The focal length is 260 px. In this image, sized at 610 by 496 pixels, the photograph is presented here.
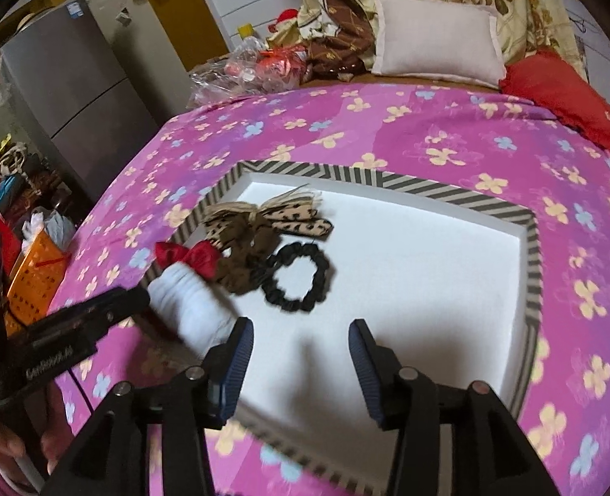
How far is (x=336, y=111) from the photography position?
1.351ft

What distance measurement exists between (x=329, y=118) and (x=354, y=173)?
224mm

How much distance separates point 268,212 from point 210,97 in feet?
2.258

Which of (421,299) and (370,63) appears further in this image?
(370,63)

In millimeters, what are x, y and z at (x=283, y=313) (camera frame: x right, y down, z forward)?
(-18, 53, 201)

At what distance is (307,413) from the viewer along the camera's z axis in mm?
147

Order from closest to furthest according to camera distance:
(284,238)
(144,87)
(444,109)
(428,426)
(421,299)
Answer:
(428,426)
(421,299)
(284,238)
(444,109)
(144,87)

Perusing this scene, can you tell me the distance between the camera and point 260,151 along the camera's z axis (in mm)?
386

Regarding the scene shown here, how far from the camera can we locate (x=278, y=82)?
0.646 meters

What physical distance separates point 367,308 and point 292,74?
751 mm

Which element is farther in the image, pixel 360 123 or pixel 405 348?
pixel 360 123

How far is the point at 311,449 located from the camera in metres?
0.130

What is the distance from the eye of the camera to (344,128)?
354mm

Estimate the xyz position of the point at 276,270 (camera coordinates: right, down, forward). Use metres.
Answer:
(-0.025, 0.020, 0.227)

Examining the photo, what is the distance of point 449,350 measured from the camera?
144 mm

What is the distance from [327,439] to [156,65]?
1.821 meters

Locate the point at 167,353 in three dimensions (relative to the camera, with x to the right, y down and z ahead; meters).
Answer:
(-0.118, 0.090, 0.182)

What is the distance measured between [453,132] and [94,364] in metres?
0.577

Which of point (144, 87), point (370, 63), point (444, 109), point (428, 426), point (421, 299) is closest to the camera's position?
point (428, 426)

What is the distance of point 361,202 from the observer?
0.247 metres

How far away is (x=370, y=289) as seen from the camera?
0.629ft

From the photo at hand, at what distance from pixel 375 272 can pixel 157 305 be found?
185mm
